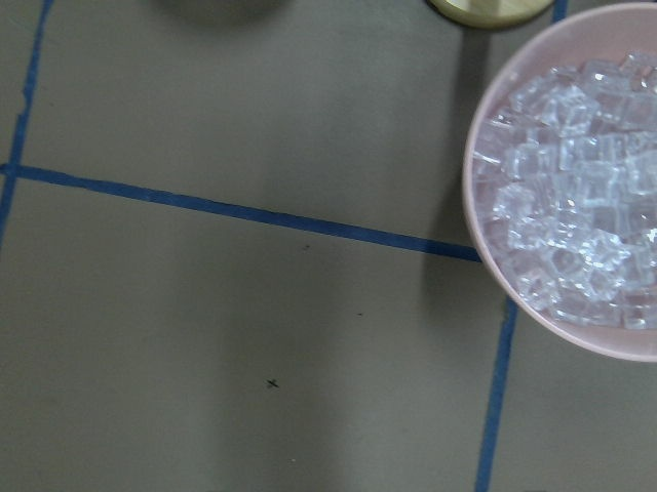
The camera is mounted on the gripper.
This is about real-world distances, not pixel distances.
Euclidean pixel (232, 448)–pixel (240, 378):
2.1 inches.
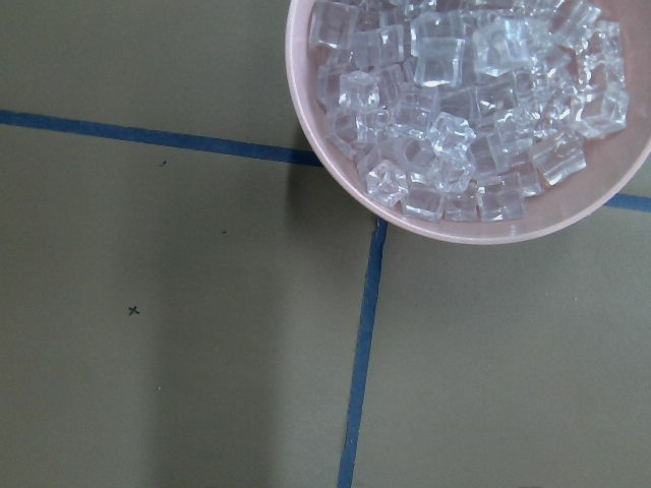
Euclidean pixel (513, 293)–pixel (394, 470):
6.1 inches.
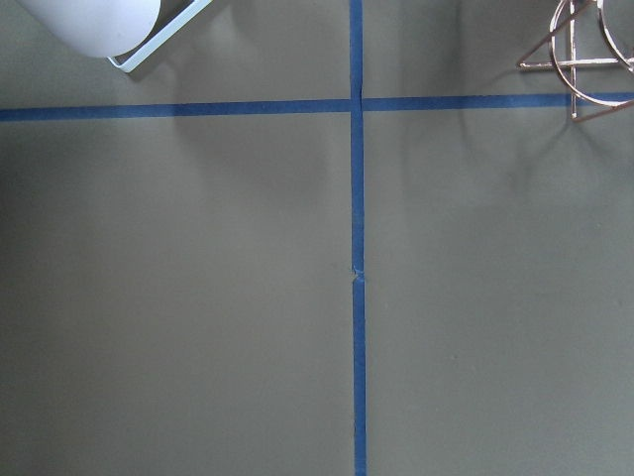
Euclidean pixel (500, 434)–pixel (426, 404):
2.6 inches.
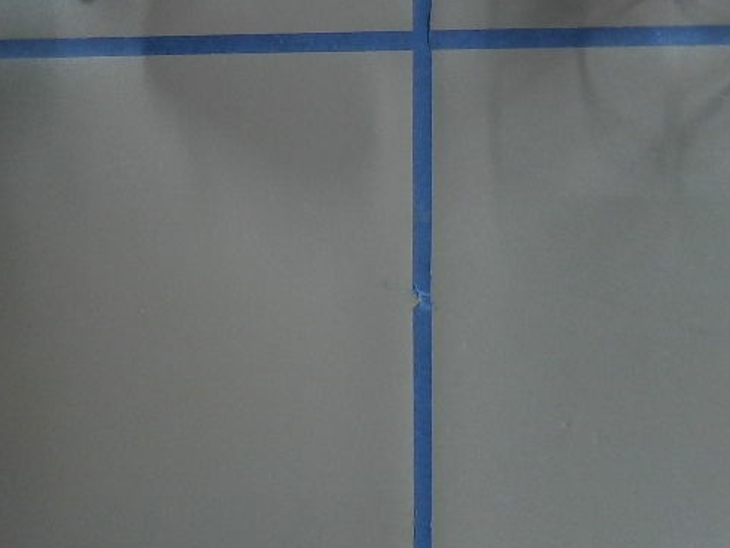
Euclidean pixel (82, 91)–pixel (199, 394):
6.9 inches.
